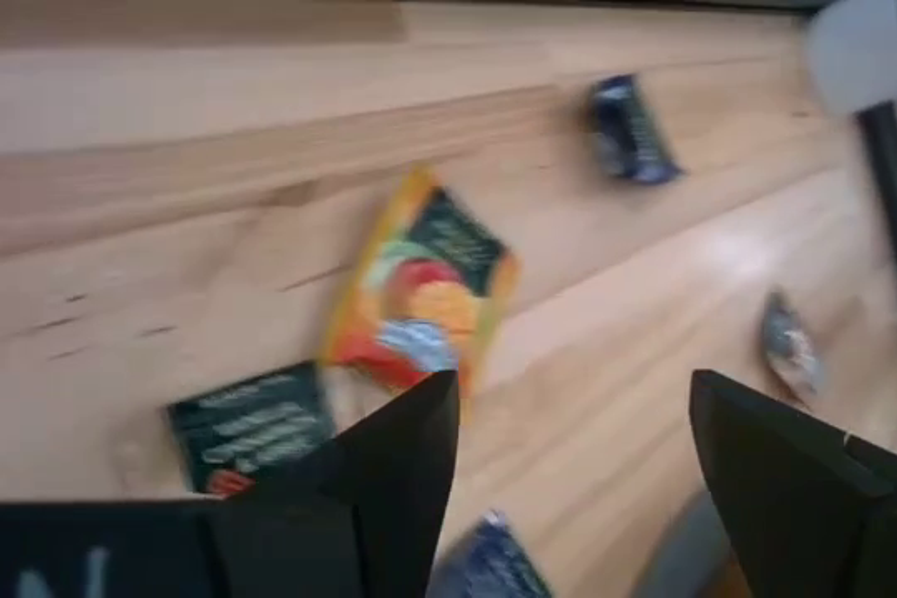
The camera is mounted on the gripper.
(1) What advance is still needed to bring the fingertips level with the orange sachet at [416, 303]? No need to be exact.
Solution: 3 inches
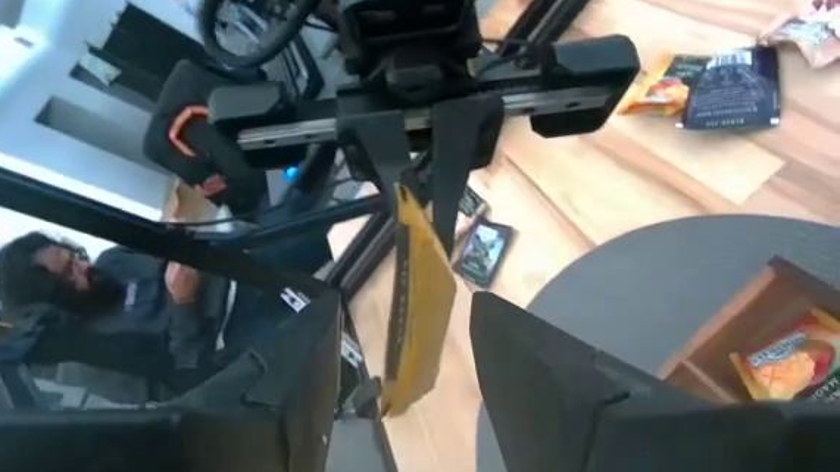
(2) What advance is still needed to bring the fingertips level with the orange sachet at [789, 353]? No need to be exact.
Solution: 5 inches
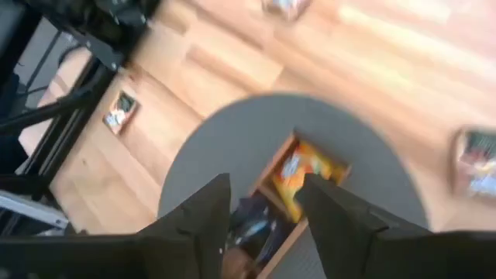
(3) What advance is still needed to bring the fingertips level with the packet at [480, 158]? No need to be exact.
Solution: 6 inches
